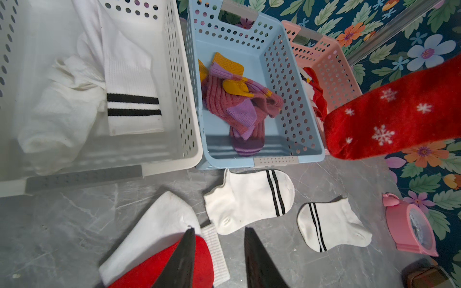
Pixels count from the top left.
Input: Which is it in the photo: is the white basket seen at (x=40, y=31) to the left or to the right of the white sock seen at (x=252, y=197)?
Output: left
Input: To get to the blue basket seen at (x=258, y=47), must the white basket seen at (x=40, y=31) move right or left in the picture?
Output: right
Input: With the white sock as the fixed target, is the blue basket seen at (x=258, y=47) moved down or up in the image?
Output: down
